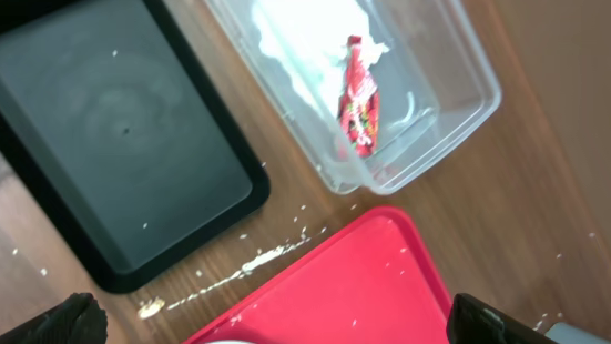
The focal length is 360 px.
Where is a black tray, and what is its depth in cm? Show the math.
Location: (65, 60)
Endpoints: (14, 169), (191, 51)
Size in the image = √((191 − 14)² + (169 − 51)²) = 213 px
True size ≈ 20.1 cm
Distance = focal length × true size / size in the image = 360 × 20.1 / 213 = 34.0 cm
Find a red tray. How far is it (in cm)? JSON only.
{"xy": [346, 315], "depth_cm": 43.1}
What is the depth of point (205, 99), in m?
0.38
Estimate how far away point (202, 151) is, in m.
0.38
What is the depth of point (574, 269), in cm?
55.4
